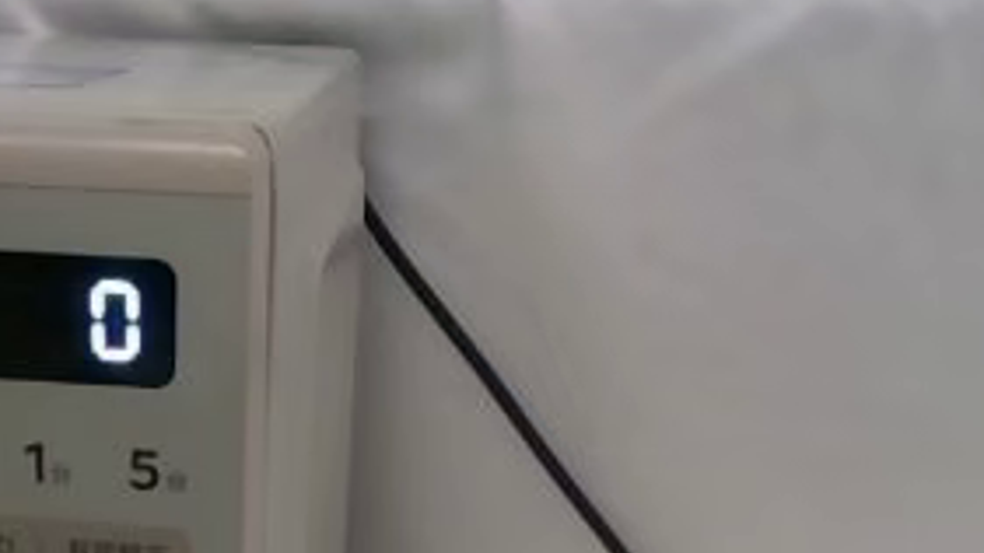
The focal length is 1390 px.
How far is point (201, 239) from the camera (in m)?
0.25
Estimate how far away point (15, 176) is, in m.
0.24
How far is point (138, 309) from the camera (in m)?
0.25
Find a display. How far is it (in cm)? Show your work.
Position in the image: (85, 320)
Edges: (29, 378), (35, 252)
Size in the image = sqrt((35 - 29)^2 + (378 - 252)^2) = 126 px
True size ≈ 2.3 cm
Distance = focal length * true size / size in the image = 1390 * 2.3 / 126 = 25.4 cm
